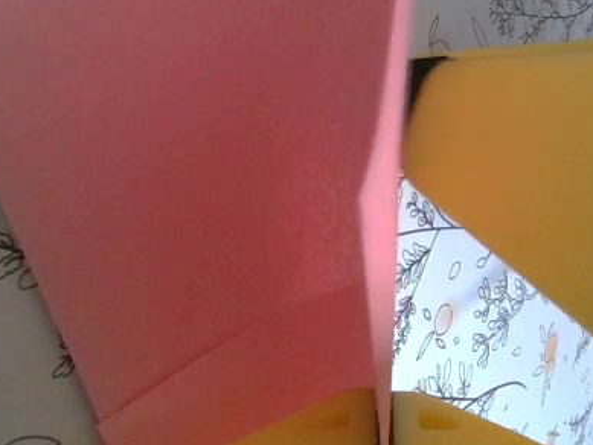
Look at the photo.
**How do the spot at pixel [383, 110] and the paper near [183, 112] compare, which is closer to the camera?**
the paper near [183, 112]

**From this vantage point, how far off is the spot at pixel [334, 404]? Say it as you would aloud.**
eight centimetres

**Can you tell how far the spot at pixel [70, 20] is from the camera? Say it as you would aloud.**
eight centimetres

